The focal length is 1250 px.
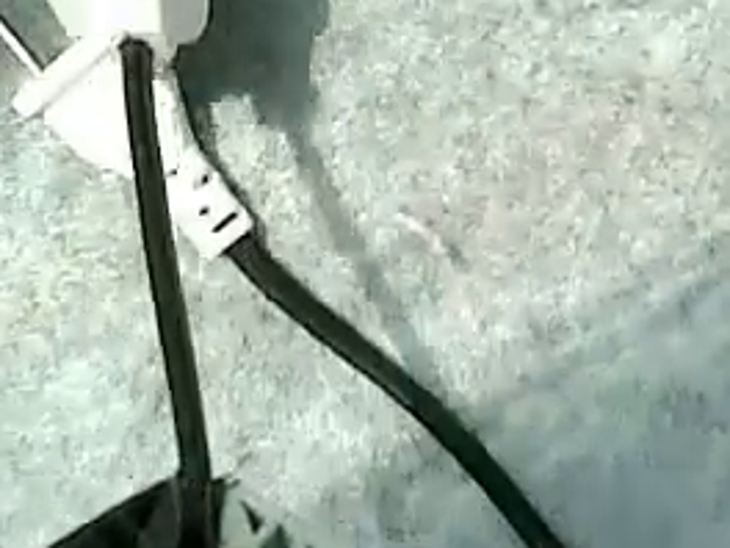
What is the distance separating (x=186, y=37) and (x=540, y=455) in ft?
0.281

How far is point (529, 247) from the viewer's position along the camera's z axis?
0.643ft

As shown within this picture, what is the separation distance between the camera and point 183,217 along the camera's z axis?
0.638 ft

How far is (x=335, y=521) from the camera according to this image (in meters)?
0.204

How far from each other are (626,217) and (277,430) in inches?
2.52

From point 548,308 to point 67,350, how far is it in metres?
0.077

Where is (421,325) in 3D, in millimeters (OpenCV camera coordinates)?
(9, 8, 198)

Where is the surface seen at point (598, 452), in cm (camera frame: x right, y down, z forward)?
(3.7, 2.9, 20.1)

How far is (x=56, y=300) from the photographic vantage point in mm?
199

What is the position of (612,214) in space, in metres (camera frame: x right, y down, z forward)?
(0.038, -0.009, 0.195)

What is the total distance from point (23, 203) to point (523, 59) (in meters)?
0.081

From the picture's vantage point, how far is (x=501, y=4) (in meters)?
0.190

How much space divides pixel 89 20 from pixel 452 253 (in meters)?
0.065

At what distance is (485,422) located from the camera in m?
0.201

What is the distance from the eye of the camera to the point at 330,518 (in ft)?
0.670

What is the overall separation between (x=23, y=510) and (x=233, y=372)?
0.144 ft

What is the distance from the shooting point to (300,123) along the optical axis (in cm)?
19.3

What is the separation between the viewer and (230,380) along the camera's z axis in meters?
0.201
